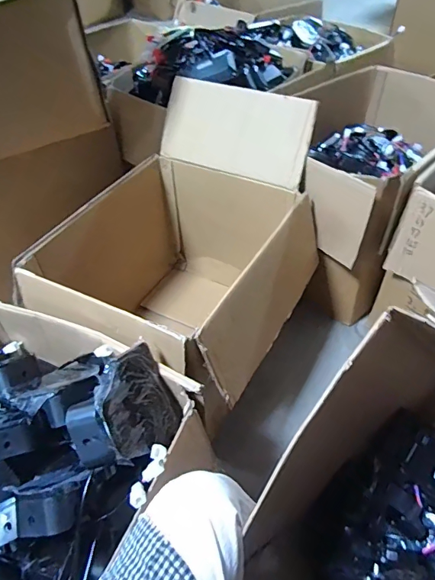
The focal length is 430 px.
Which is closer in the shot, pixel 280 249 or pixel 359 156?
pixel 280 249

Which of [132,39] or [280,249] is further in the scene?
[132,39]

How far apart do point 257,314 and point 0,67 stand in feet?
2.53

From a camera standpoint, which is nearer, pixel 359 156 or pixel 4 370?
pixel 4 370

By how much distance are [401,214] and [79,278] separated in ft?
2.63

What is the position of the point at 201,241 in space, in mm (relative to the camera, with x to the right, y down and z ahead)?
(-54, -159, 1403)

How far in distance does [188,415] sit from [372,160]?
940 millimetres

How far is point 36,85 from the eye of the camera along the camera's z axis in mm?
1023

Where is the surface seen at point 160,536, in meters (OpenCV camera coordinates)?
(-0.066, 0.287, 0.504)

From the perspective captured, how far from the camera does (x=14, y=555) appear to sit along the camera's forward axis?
2.321 ft

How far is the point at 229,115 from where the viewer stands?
43.90 inches

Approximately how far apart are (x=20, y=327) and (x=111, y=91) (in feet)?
2.89

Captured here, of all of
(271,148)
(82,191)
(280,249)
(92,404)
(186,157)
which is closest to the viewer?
(92,404)

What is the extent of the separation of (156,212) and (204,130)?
26.7 cm

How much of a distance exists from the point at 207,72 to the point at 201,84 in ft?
0.46

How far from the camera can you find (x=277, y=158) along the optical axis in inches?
42.30

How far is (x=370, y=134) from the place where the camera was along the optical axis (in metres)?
1.34

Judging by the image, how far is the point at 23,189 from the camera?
1.18 metres

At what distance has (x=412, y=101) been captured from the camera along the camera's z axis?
57.06 inches

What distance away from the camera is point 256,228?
1.34 metres

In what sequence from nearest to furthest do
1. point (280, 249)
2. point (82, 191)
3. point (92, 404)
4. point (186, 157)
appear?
point (92, 404) → point (280, 249) → point (186, 157) → point (82, 191)

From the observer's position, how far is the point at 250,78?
4.169 feet

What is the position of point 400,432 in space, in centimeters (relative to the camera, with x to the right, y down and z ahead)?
(33.9, 26.4, 79.6)
